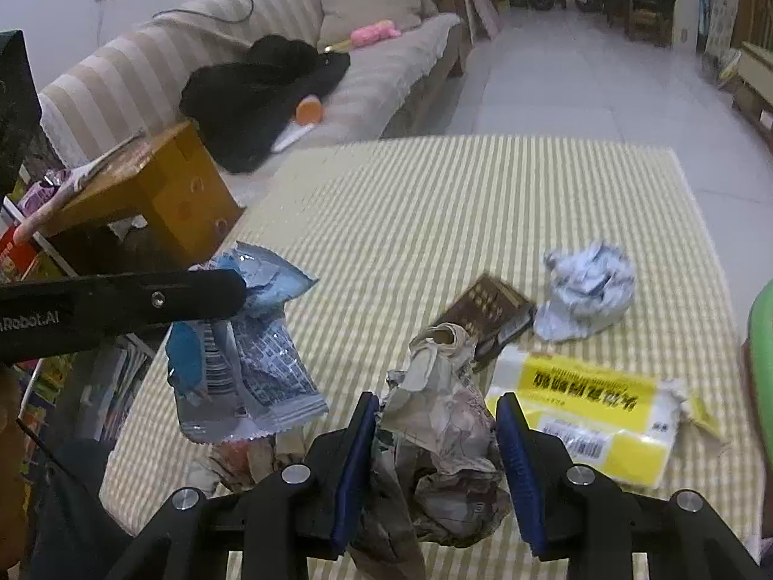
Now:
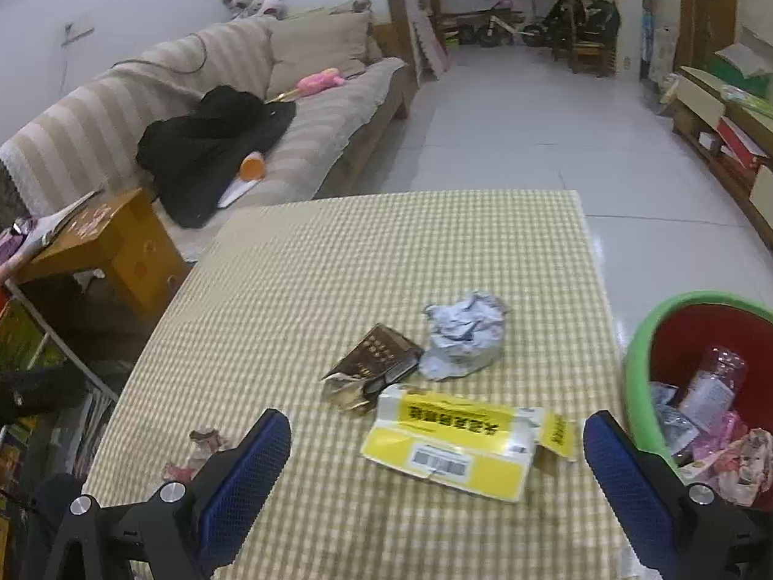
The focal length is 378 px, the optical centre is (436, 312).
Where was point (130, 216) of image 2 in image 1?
[175, 150]
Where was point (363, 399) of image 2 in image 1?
[474, 361]
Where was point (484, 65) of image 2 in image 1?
[538, 27]
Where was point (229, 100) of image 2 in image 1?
[280, 47]
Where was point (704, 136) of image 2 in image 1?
[765, 115]
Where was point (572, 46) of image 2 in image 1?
[629, 14]
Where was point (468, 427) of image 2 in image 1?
[603, 400]
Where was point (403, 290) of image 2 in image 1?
[504, 237]
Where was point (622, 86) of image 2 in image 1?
[679, 58]
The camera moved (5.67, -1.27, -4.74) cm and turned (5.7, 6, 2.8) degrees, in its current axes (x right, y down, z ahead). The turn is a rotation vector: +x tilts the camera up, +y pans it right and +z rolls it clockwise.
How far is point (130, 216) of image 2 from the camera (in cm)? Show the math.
Match in image 1: (175, 150)
Lens distortion: too large to triangulate
Depth ≈ 36.8 cm
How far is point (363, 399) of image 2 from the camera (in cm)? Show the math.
Match in image 1: (474, 361)
Lens distortion: small
Corrected for the turn = (474, 361) rotated by (-5.7, -6, -2.8) degrees = (438, 399)
Parallax in x = 438 - 363 = 75 px
Pixels from centre = 438 - 436 = 2 px
Depth = (focal length × move right - pixels from centre × move ahead) / parallax = (378 × 5.67 - 2 × (-4.74)) / 75 = (2143.26 - (-9.48)) / 75 = 2152.74 / 75 = 28.7 cm
